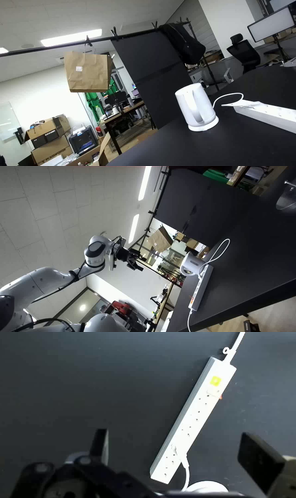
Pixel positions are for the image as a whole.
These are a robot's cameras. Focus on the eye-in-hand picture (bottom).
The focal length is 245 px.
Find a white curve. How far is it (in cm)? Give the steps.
Location: (207, 487)
Endpoints: (187, 487), (225, 487)
Size in pixels = 225 − 187 = 38 px
Physical size ≈ 10.2 cm
Distance from the camera = focal length × physical size ÷ size in pixels = 245 × 10.2 ÷ 38 = 65.8 cm
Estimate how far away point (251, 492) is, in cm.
67.8
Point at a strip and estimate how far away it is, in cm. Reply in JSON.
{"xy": [194, 419], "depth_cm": 56.5}
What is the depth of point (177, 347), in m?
0.52
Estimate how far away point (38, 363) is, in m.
0.54
